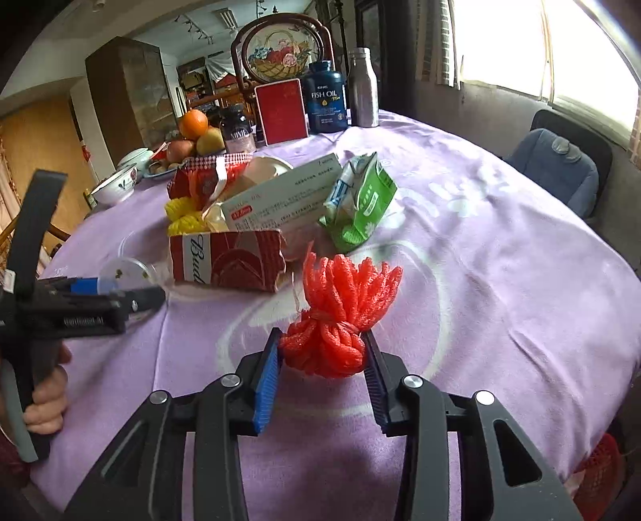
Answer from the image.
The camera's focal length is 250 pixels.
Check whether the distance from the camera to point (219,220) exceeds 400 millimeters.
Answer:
No.
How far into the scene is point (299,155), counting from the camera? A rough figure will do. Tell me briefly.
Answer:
The distance between the lens and point (299,155) is 392 millimeters.
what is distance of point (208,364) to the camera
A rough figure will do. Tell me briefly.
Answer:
Looking through the camera, point (208,364) is about 136 millimeters away.
